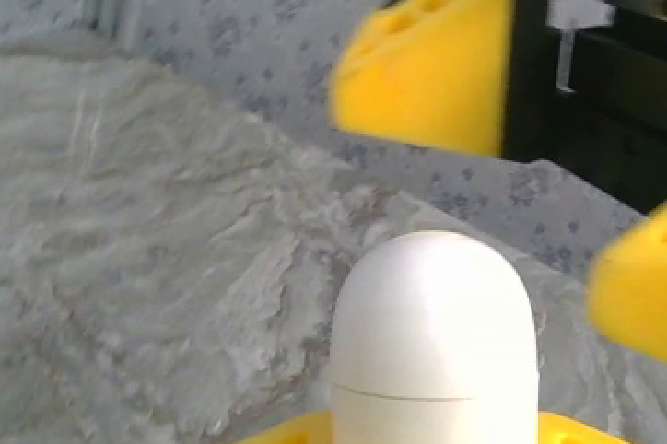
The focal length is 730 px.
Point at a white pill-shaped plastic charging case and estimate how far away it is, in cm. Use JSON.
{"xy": [432, 411], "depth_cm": 6.5}
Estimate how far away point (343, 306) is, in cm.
7.3
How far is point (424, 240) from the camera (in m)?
0.075
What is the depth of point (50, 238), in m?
0.452
